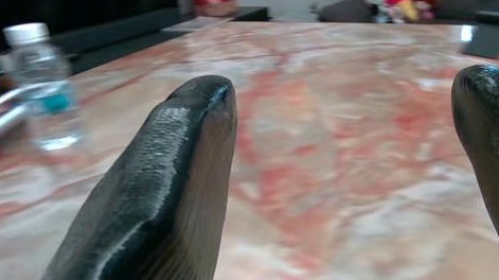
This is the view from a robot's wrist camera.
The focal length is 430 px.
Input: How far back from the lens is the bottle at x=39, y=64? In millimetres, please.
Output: 461 mm from the camera.
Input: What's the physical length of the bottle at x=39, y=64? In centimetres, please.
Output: Approximately 13.9 cm.
